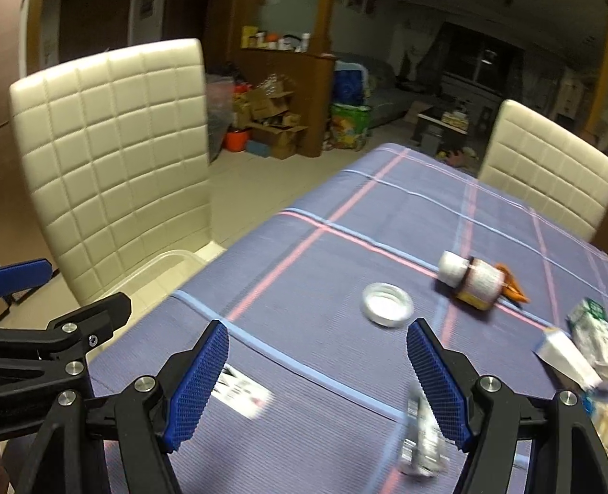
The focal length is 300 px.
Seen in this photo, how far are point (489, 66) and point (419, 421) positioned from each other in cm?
635.0

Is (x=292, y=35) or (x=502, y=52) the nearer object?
(x=292, y=35)

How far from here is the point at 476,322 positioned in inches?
9.71

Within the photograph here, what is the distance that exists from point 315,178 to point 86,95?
1854mm

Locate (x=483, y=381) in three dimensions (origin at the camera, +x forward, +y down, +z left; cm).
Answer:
(6.9, 4.0, -5.2)

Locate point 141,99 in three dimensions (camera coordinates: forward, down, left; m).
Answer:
(0.432, -0.270, 0.299)

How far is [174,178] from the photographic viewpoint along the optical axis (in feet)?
1.871

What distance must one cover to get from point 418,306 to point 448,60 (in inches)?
245.55

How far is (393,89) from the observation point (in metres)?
4.309

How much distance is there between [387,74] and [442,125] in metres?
2.485

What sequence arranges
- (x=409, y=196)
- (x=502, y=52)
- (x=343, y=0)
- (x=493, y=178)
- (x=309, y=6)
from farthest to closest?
1. (x=502, y=52)
2. (x=343, y=0)
3. (x=309, y=6)
4. (x=493, y=178)
5. (x=409, y=196)

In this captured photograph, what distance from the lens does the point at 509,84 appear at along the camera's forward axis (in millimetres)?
3992

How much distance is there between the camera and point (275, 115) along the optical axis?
2.173 m

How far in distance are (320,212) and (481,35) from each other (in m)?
6.234

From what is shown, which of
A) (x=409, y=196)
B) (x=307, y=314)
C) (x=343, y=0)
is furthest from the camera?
(x=343, y=0)

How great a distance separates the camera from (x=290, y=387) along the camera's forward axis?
0.613ft

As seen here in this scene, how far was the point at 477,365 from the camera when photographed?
208mm

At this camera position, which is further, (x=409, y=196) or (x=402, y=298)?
(x=409, y=196)

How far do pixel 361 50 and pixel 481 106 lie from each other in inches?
105.74

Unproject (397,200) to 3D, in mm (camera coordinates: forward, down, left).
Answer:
(407, -67, -134)

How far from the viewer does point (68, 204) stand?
15.09 inches

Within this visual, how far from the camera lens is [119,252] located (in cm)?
52.5

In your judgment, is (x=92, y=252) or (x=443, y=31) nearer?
(x=92, y=252)
